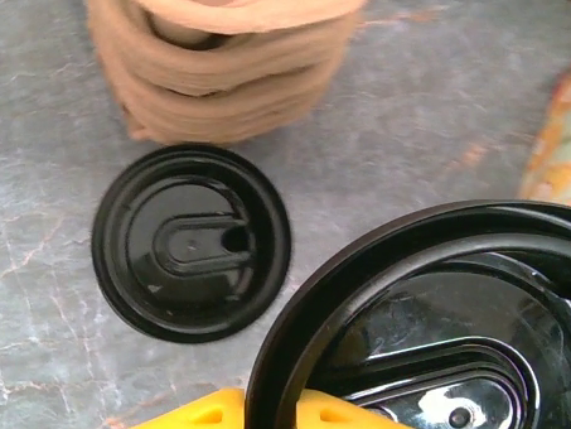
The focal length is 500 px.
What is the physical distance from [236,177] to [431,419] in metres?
0.151

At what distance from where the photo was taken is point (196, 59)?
172 millimetres

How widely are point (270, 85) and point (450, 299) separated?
132mm

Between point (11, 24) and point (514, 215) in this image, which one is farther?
point (11, 24)

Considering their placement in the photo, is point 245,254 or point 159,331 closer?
point 159,331

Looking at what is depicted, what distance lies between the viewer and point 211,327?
0.714 ft

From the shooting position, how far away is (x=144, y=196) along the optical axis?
225mm

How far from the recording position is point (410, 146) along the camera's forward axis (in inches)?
12.64

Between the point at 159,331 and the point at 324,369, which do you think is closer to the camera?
the point at 324,369

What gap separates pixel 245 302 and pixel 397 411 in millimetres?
137

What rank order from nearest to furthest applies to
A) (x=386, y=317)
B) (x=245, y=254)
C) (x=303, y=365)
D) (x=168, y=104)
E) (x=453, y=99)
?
(x=303, y=365)
(x=386, y=317)
(x=168, y=104)
(x=245, y=254)
(x=453, y=99)

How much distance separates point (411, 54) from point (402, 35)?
0.014m

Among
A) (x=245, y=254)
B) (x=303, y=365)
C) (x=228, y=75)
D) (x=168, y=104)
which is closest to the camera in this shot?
(x=303, y=365)

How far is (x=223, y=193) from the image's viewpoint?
0.238 metres

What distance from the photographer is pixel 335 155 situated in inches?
12.12

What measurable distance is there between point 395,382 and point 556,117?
0.298 metres

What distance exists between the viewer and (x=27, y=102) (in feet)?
0.888

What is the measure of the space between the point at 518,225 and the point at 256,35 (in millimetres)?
122

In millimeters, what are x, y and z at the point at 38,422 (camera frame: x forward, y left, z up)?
(244, 127, -106)

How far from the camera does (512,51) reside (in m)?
0.353

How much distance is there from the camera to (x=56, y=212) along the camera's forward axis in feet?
0.866

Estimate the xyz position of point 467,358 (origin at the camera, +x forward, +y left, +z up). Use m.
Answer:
(0.104, -0.038, -0.030)

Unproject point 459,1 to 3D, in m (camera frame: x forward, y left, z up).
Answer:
(0.350, -0.120, 0.146)
